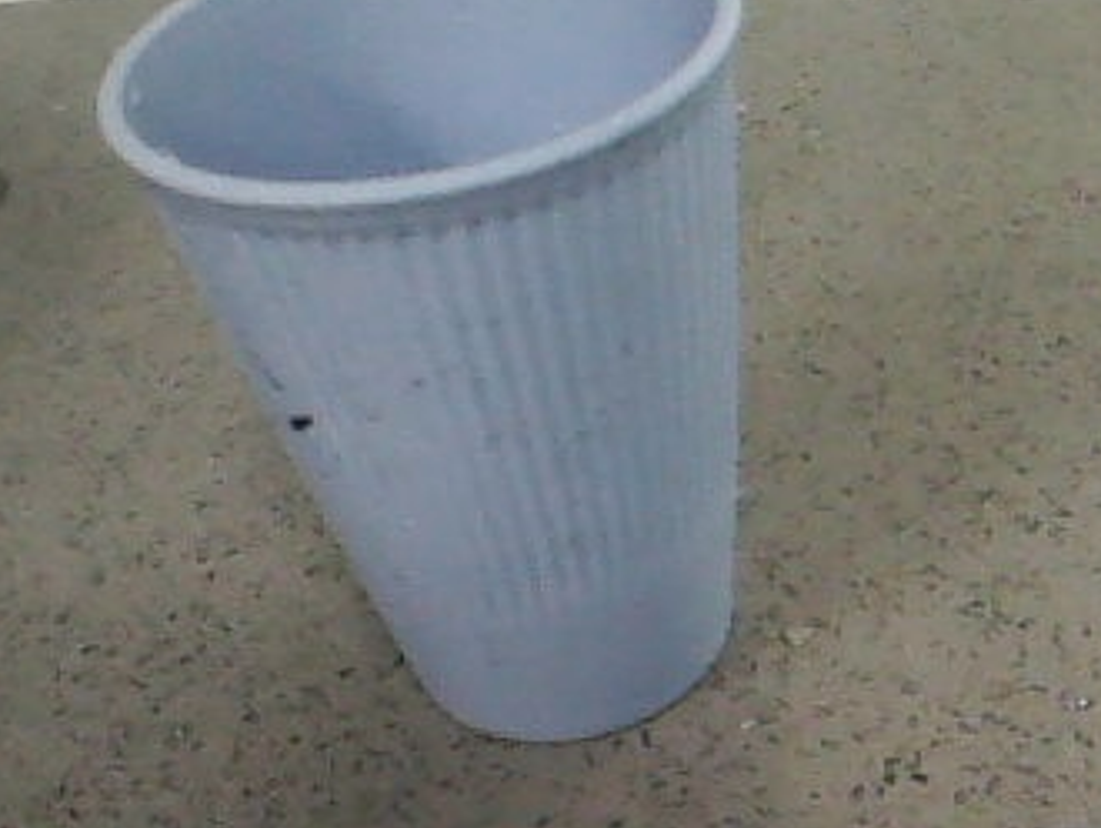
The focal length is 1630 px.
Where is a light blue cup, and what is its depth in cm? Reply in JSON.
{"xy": [361, 101], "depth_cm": 25.1}
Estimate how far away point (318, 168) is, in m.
0.25
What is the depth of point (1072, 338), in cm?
33.4
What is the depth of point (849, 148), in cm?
40.0
